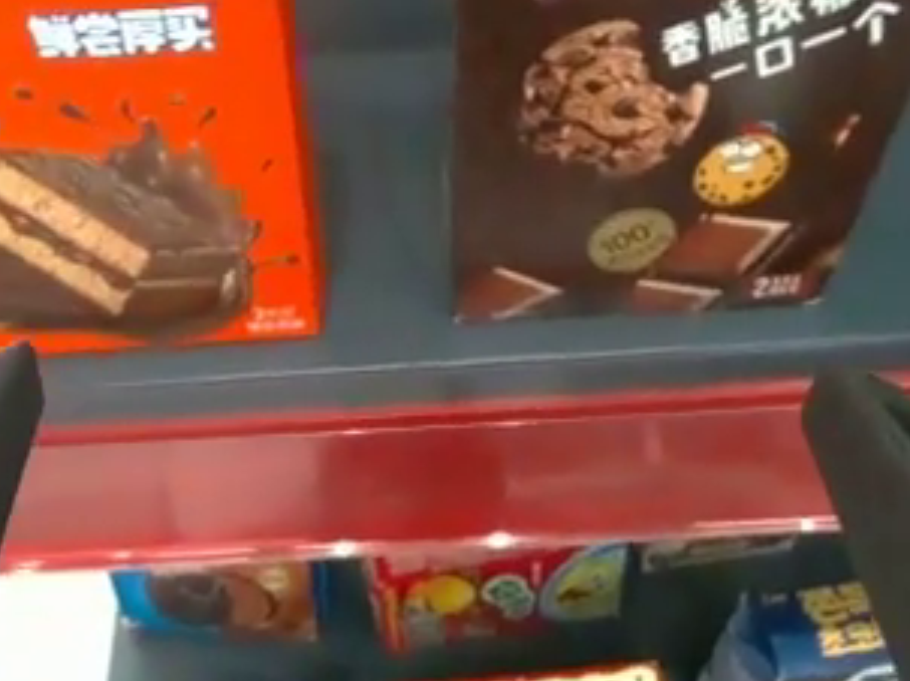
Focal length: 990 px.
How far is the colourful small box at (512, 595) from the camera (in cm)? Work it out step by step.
True span ≈ 14.7 cm
Edges: (374, 604), (621, 588)
Span in the image = √((621 − 374)² + (604 − 588)²) = 248 px
Distance = focal length × true span / span in the image = 990 × 14.7 / 248 = 58.7 cm
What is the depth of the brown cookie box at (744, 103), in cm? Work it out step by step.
True span ≈ 8.8 cm
Edges: (456, 103), (902, 103)
Span in the image = 902 − 456 = 446 px
Distance = focal length × true span / span in the image = 990 × 8.8 / 446 = 19.5 cm
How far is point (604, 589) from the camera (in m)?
0.587
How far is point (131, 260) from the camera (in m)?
0.224
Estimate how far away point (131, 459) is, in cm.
24.0
